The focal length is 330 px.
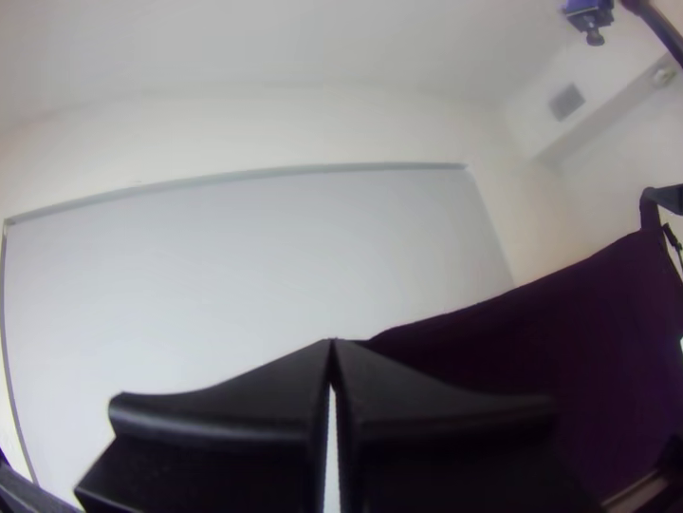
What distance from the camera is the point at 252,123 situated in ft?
3.670

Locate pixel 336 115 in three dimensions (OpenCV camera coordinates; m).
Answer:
(-0.018, -0.577, 1.255)

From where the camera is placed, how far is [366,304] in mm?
1027

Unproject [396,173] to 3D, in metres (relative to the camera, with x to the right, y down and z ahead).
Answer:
(0.219, -0.326, 1.248)

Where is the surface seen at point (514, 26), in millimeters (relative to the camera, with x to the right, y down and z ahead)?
(832, -1095, 1106)

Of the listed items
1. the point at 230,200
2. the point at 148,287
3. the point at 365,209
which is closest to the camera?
the point at 148,287

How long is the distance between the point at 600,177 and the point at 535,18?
1.014 meters

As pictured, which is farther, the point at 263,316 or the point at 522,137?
the point at 522,137

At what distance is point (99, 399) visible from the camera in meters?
0.668

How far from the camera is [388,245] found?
3.689 feet

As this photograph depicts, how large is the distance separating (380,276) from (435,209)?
0.391m

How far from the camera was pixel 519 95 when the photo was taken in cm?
160.1

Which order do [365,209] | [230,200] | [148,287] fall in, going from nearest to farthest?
[148,287] < [230,200] < [365,209]

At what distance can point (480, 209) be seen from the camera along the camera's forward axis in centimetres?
134.1

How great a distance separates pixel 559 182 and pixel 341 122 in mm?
1464

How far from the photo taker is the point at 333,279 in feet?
3.343

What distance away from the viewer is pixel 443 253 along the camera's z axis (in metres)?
1.194

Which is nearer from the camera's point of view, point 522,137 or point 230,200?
point 230,200

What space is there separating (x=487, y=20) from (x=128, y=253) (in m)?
1.694

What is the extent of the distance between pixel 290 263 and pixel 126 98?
37.17 inches

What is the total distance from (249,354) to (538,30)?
1.899 meters

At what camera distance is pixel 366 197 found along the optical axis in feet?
3.812

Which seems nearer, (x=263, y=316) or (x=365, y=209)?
(x=263, y=316)
